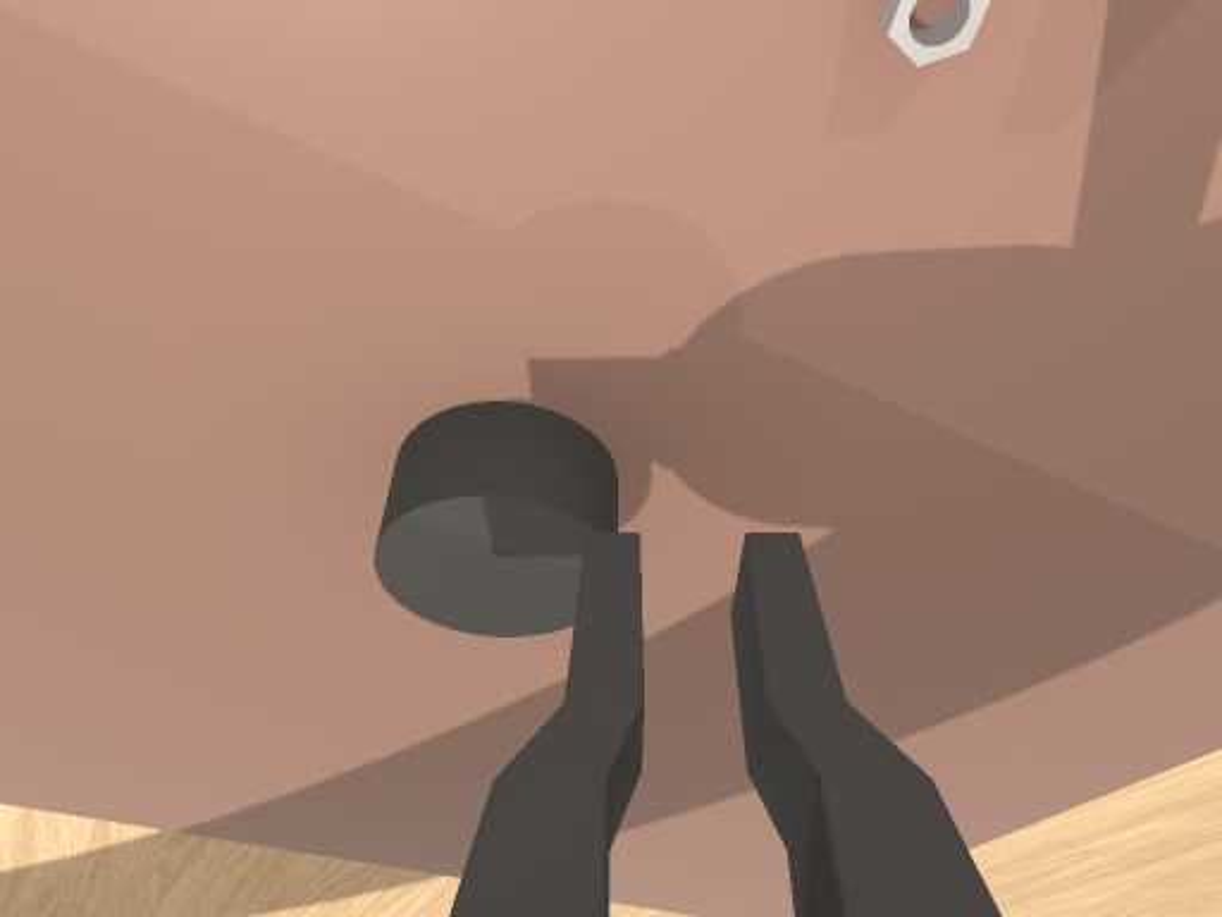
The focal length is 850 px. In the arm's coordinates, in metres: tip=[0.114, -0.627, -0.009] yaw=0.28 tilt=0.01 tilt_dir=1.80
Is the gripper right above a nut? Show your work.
Nut: pixel (934, 37)
Going straight down, the gripper lands at: (676, 413)
Offset right in the image ≈ 0.026 m
Offset up in the image ≈ 0.062 m
Image right, in the arm's axes = (cos(yaw), sin(yaw)) = (cos(0.28), sin(0.28)) = (0.961, 0.276)
Image up, in the arm's axes = (-sin(yaw), cos(yaw)) = (-0.276, 0.961)
Move = offset right × image right + offset up × image up = 0.026 × (0.961, 0.276) + 0.062 × (-0.276, 0.961) = (0.008, 0.067) m
New position = tip + move = (0.114, -0.627) + (0.008, 0.067) = (0.122, -0.560) m
Distance to move = √(0.008² + 0.067²) = 0.067 m
Lined up (within 0.02 m)? 0.067 ≥ 0.02, so no
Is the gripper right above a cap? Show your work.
Cap: pixel (495, 519)
Going straight down, the gripper lands at: (676, 413)
Offset right in the image ≈ -0.029 m
Offset up in the image ≈ -0.003 m
Image right, in the arm's axes = (cos(yaw), sin(yaw)) = (cos(0.28), sin(0.28)) = (0.961, 0.276)
Image up, in the arm's axes = (-sin(yaw), cos(yaw)) = (-0.276, 0.961)
Move = offset right × image right + offset up × image up = -0.029 × (0.961, 0.276) + (-0.003) × (-0.276, 0.961) = (-0.027, -0.011) m
New position = tip + move = (0.114, -0.627) + (-0.027, -0.011) = (0.087, -0.638) m
Distance to move = √((-0.027)² + (-0.011)²) = 0.029 m
Lined up (within 0.02 m)? 0.029 ≥ 0.02, so no
